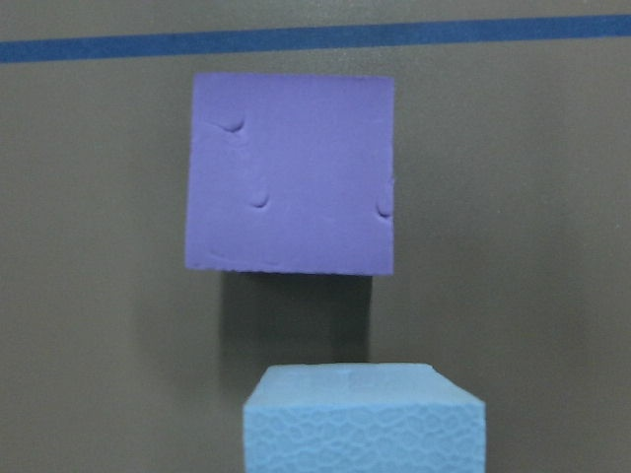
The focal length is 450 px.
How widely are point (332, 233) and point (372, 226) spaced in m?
0.012

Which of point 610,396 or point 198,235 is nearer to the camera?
point 198,235

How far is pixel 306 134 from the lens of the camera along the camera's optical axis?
0.137m

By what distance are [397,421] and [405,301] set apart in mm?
87

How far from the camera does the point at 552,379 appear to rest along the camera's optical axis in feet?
0.617

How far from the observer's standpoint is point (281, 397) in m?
0.114

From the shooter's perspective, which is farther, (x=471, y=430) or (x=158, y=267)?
(x=158, y=267)

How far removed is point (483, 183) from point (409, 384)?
0.340 feet

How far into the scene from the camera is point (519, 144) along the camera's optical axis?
196 millimetres

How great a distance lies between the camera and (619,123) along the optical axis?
7.70 inches

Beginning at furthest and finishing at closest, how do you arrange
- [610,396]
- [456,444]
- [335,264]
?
[610,396] > [335,264] > [456,444]

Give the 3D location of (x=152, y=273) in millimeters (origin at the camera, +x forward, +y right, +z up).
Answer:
(195, -70, -17)

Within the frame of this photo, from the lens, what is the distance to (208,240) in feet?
0.442

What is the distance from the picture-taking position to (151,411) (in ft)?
0.627

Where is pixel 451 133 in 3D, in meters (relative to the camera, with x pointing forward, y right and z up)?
(0.197, 0.059, 0.044)

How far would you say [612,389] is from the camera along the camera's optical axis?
18.7 centimetres

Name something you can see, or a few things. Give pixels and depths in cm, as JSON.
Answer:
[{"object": "blue block", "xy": [362, 418], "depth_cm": 10.8}, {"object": "purple block", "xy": [290, 173], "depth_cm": 13.6}]

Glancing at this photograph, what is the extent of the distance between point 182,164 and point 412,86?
10.6cm
